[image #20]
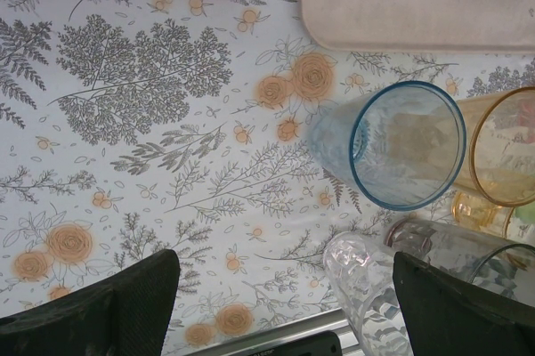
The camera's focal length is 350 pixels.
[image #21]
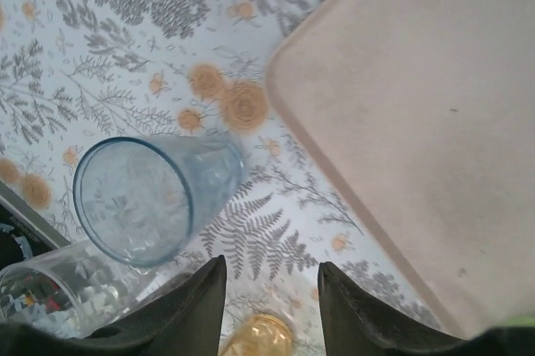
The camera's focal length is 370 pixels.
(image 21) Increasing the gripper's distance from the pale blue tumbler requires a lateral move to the right.
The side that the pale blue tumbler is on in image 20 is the right.
